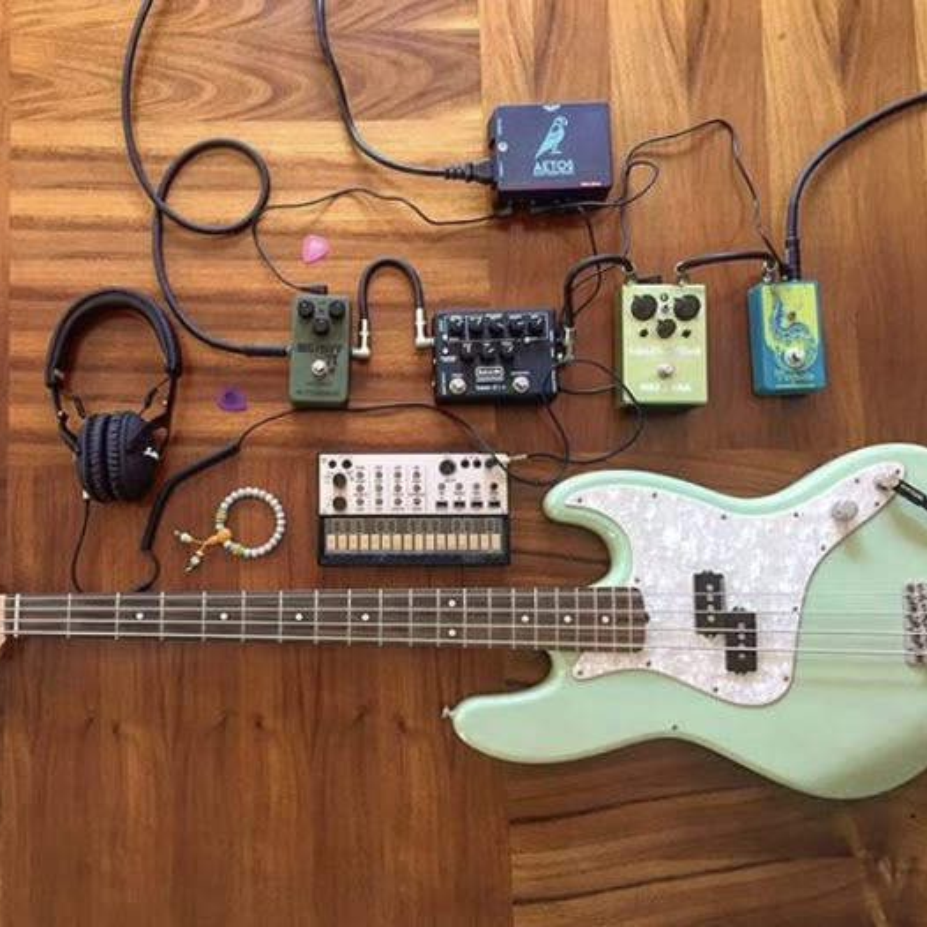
Q: How long is it, the headphone ear cup at (126, 459)?
A. 0.15m B. 0.28m C. 0.09m D. 0.05m
A: C.
Q: How long is it, the black headphones?
A. 0.20m B. 0.43m
A: A.
Q: How long is it, the beaded bracelet?
A. 0.06m B. 0.11m C. 0.19m
A: B.
Q: width of the headphone headband?
A. 0.27m B. 0.14m
A: B.
